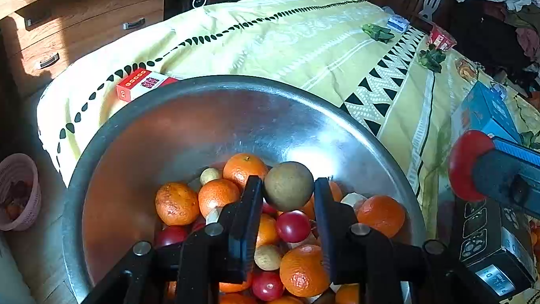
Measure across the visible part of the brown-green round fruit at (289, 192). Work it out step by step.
Real size ≈ 2.4 cm
Endpoints: (286, 162), (292, 210)
Size in the image = sqrt((292 - 286)^2 + (210 - 162)^2) = 48 px
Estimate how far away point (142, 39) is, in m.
0.39
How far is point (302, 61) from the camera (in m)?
0.49
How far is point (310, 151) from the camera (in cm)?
26.9
